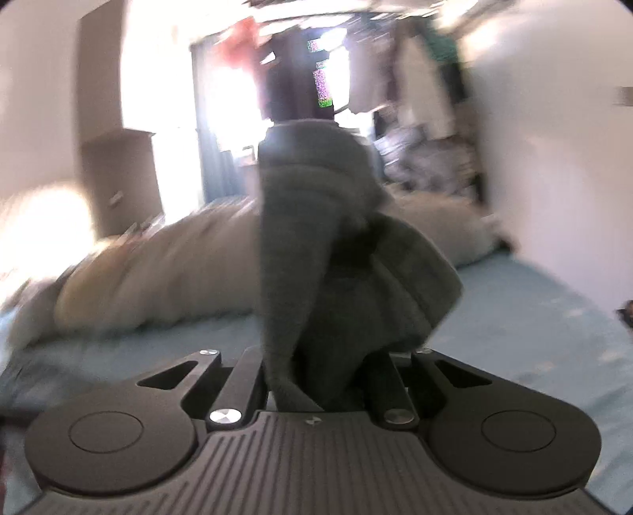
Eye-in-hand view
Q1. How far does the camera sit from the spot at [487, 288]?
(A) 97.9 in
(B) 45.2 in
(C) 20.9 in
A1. (C)

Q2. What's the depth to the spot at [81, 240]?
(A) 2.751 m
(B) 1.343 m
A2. (B)

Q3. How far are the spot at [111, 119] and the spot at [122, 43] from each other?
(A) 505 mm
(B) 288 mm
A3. (A)

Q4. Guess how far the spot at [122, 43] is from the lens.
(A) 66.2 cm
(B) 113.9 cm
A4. (B)

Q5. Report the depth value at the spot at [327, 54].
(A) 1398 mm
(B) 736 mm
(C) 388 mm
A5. (A)

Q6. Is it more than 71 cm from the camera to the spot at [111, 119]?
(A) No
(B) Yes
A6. (B)

